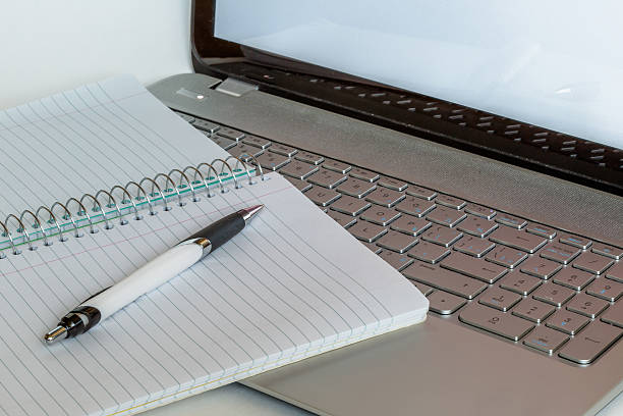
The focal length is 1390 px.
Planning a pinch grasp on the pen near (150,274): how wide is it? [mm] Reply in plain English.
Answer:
The pen near (150,274) is roughly 12 millimeters across.
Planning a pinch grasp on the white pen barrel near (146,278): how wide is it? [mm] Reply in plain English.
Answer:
The white pen barrel near (146,278) is roughly 12 millimeters across.
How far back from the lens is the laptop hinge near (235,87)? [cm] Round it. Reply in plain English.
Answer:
The laptop hinge near (235,87) lies at roughly 97 centimeters from the camera.
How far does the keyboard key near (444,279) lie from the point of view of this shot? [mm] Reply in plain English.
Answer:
Measured from the camera, the keyboard key near (444,279) is 724 millimeters away.
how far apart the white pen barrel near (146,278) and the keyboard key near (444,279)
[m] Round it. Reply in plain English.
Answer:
The distance from the white pen barrel near (146,278) to the keyboard key near (444,279) is 0.15 meters.
